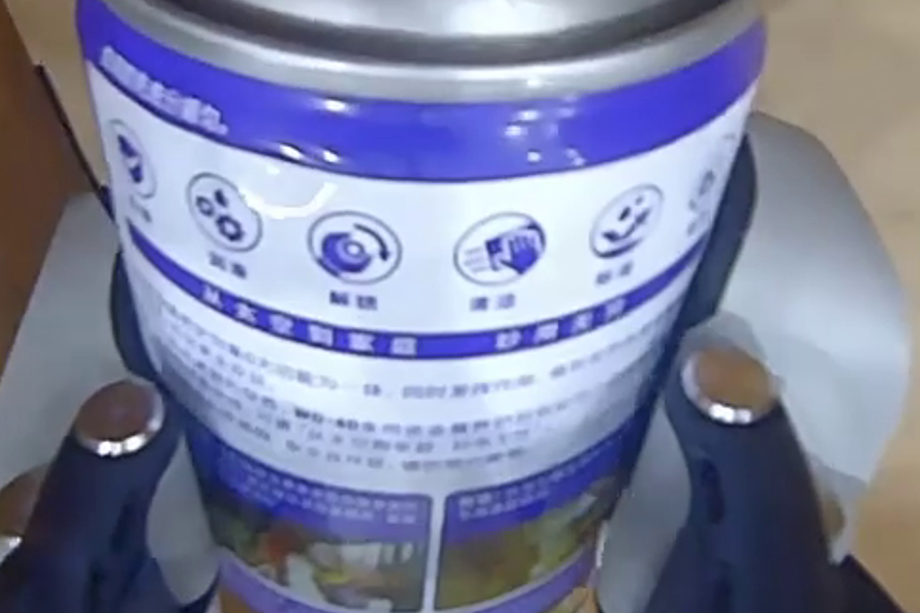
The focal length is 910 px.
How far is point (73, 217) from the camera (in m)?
0.111
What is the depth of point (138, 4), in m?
0.066
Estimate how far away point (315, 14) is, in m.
0.063
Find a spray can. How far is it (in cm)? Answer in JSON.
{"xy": [420, 23], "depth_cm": 6.3}
